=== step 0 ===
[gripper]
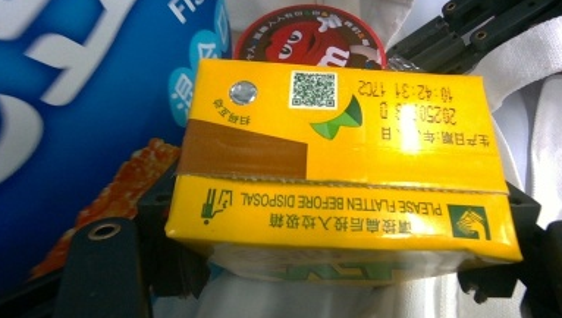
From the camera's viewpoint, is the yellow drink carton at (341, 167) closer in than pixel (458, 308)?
Yes

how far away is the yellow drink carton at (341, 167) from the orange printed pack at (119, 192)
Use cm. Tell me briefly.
approx 5.2 centimetres

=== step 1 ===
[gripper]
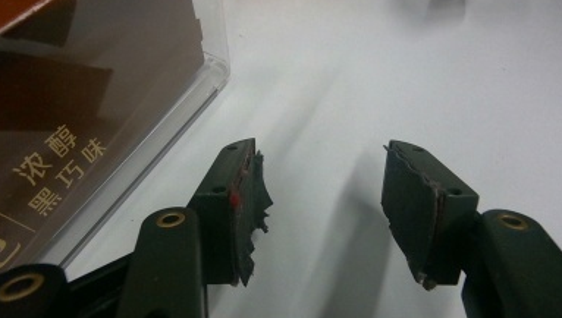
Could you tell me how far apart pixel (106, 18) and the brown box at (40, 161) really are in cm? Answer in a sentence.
I'd say 4.0 centimetres.

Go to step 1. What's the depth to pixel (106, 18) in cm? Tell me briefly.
Roughly 8.3 centimetres.

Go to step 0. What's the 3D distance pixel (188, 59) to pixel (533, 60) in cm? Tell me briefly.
roughly 13.1 centimetres

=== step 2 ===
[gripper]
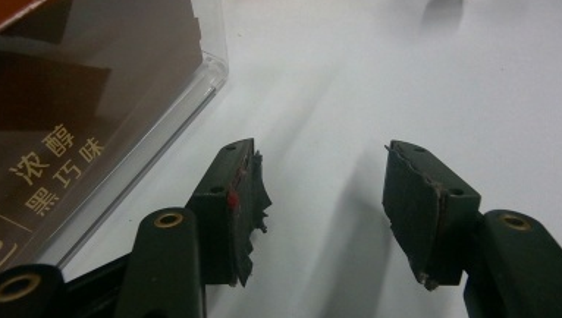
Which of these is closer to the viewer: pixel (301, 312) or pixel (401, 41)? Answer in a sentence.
That would be pixel (301, 312).

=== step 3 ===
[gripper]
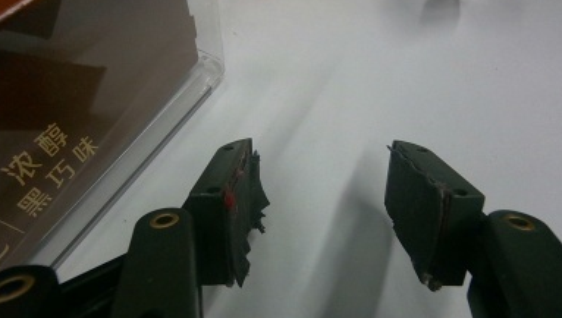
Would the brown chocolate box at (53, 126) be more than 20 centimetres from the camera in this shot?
No

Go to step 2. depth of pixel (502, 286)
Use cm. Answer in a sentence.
I'd estimate 5.1 centimetres.

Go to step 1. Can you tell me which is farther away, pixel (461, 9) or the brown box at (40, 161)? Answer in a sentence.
I'd go with pixel (461, 9).

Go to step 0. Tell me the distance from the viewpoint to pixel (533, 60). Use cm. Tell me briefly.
12.2 centimetres.

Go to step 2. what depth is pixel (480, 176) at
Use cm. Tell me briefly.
Around 12.2 centimetres.

